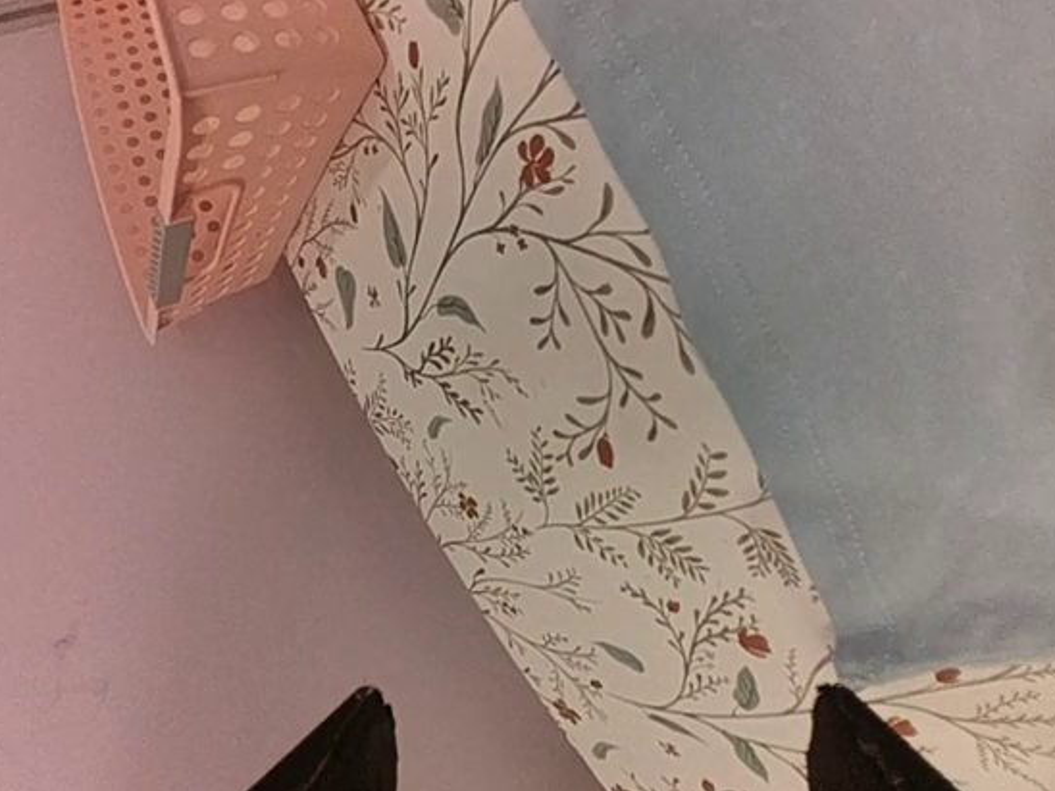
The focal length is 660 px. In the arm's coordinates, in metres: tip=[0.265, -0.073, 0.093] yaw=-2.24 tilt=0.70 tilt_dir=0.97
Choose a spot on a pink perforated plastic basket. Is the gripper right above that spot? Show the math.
Pink perforated plastic basket: at (226, 52)
Spot straight below the gripper: (839, 465)
Offset right in the picture ≈ -0.175 m
Offset up in the picture ≈ 0.107 m
Picture right, in the arm's axes = (cos(yaw), sin(yaw)) = (cos(-2.24), sin(-2.24)) = (-0.620, -0.784)
Picture up, in the arm's axes = (-sin(yaw), cos(yaw)) = (0.784, -0.620)
Move = offset right × picture right + offset up × picture up = -0.175 × (-0.620, -0.784) + 0.107 × (0.784, -0.620) = (0.192, 0.071) m
Target = tip + move = (0.265, -0.073) + (0.192, 0.071) = (0.457, -0.002) m
Distance to move = √(0.192² + 0.071²) = 0.205 m
Lined up (within 0.02 m)? 0.205 ≥ 0.02, so no
